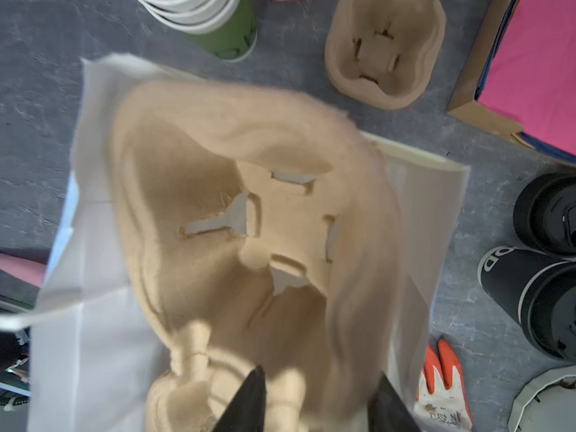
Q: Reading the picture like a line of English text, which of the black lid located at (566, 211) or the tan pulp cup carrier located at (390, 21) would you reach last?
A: the black lid
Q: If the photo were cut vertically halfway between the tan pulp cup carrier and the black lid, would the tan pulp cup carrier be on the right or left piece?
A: left
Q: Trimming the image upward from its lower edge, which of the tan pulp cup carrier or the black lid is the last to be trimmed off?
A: the tan pulp cup carrier
